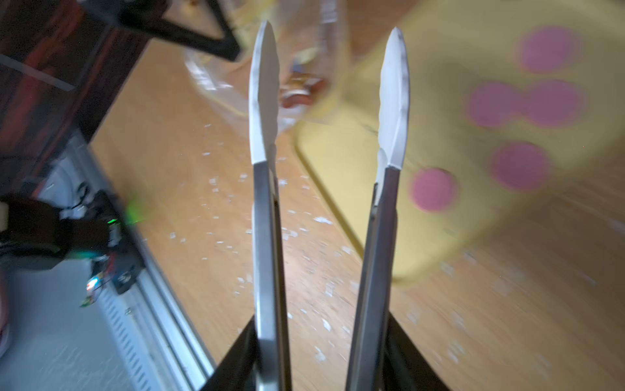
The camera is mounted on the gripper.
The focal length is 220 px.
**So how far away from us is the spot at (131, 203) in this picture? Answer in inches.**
16 in.

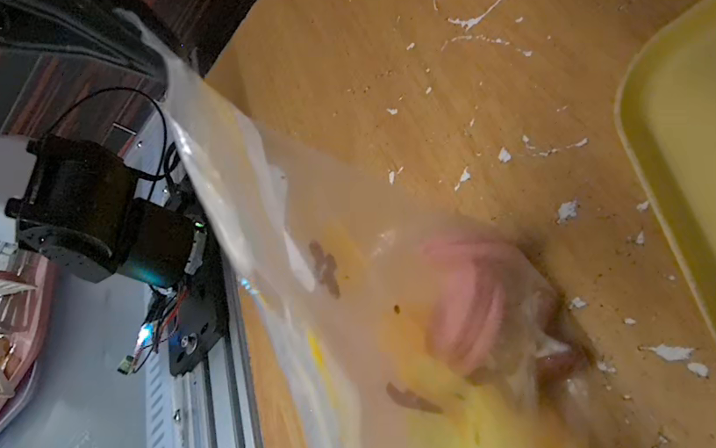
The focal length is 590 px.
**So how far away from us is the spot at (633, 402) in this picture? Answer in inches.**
9 in.

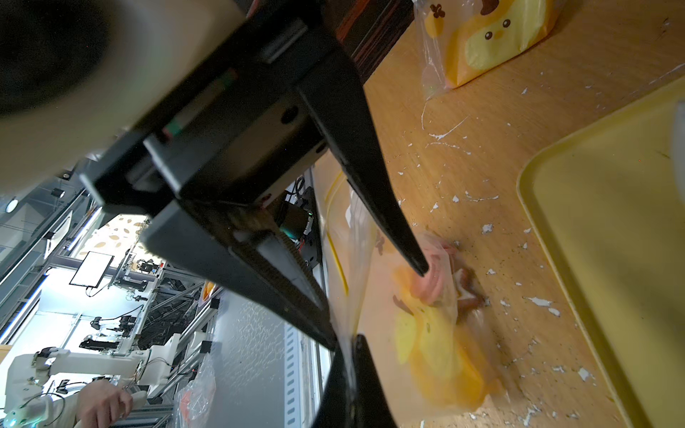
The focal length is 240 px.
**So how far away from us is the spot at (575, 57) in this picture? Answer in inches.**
9 in.

